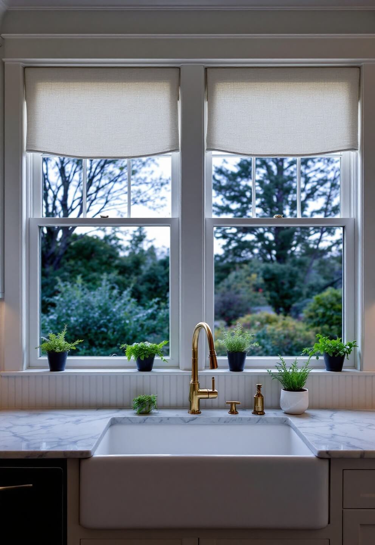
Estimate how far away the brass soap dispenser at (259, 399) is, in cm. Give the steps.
Edges: (258, 383), (258, 415)
True size ≈ 15.1 cm
Size in the image = 415 − 383 = 32 px
Focal length ≈ 420 px
Depth = focal length × true size ÷ size in the image = 420 × 15.1 ÷ 32 = 198.2 cm
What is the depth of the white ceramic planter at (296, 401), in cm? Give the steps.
Edges: (279, 401), (308, 401)
True size ≈ 13.8 cm
Size in the image = 308 − 279 = 29 px
Depth = focal length × true size ÷ size in the image = 420 × 13.8 ÷ 29 = 199.9 cm
